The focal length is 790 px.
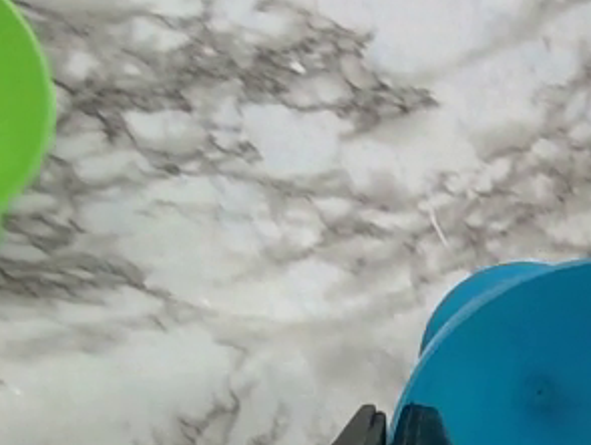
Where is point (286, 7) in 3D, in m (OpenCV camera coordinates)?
(-0.003, -0.117, 0.457)

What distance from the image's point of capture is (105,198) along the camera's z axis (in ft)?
1.319

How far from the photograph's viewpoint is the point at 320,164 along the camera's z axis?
1.469ft

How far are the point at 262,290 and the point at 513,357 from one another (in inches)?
10.13

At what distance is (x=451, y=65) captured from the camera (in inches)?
19.40

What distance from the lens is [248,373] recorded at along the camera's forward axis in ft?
1.352

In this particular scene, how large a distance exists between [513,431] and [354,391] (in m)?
0.259

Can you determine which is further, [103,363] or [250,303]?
[250,303]

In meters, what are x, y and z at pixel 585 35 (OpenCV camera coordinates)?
(0.202, -0.131, 0.542)

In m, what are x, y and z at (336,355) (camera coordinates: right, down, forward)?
(0.023, 0.073, 0.431)

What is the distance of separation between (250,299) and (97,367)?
0.270ft

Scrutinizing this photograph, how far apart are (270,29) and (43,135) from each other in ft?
0.784

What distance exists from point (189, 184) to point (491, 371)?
26.8 cm

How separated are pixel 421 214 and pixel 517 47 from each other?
0.139m

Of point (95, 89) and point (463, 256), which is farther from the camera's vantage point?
point (463, 256)

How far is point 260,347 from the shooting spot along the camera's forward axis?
0.417m

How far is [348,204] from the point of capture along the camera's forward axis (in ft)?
1.476

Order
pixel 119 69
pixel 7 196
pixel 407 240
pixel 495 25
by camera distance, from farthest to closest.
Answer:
pixel 495 25 → pixel 407 240 → pixel 119 69 → pixel 7 196

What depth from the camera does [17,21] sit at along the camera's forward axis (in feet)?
0.775

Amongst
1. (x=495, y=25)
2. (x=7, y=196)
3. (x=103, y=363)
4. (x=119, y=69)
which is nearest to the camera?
(x=7, y=196)

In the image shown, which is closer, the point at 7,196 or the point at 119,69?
the point at 7,196

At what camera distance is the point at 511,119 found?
504mm

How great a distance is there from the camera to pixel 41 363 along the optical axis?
378mm
